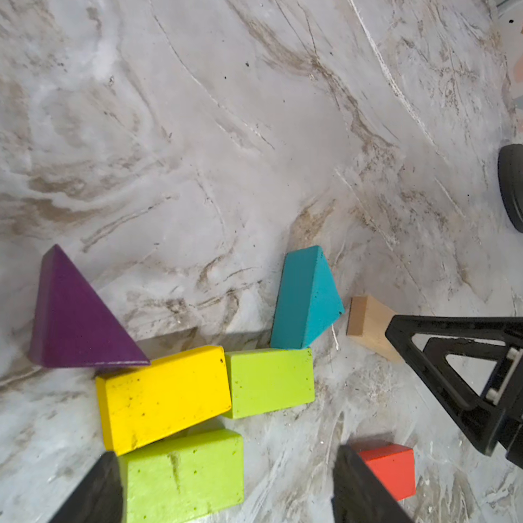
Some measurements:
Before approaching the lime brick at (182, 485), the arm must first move 0.8 inches left and 2.8 inches down.
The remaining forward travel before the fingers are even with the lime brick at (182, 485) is 1.6 inches.
